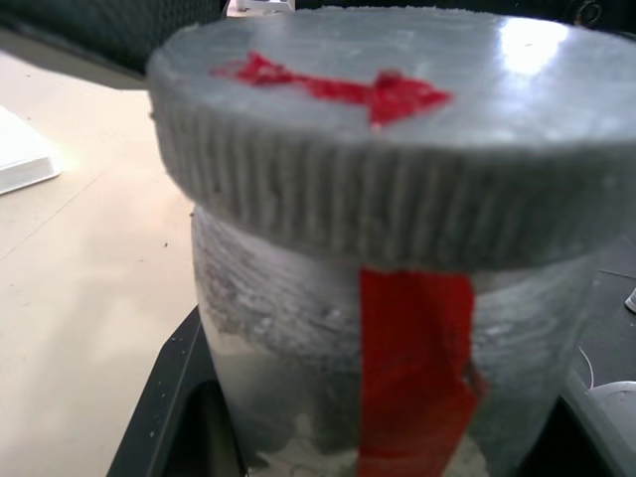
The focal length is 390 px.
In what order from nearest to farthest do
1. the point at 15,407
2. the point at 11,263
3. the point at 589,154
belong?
the point at 589,154 < the point at 15,407 < the point at 11,263

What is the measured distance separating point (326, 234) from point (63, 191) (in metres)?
0.236

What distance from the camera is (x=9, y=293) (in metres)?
0.170

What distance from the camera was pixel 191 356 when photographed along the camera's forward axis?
0.210ft

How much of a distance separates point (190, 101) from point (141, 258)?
0.524 feet

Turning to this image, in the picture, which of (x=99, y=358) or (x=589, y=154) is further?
(x=99, y=358)

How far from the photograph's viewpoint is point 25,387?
0.448 feet

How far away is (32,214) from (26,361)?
0.101 metres

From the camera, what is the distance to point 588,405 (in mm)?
61

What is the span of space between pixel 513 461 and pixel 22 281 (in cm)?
20.1

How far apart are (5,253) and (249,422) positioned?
190mm

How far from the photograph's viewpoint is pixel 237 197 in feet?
0.174

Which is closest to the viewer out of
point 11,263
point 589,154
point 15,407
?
point 589,154

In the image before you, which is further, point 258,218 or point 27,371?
point 27,371

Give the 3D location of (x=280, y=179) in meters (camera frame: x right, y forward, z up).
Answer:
(-0.005, 0.049, 0.007)

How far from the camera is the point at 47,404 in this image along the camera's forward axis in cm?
13.2

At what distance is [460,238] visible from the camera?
51mm

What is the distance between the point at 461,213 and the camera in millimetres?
49

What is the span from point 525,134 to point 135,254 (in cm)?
18.8

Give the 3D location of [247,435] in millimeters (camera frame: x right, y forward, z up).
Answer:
(-11, 62, -31)

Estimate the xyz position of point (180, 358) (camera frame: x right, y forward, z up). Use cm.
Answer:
(-2.3, 6.4, -2.0)

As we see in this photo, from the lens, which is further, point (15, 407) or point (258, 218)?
point (15, 407)

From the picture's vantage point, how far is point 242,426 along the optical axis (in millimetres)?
62
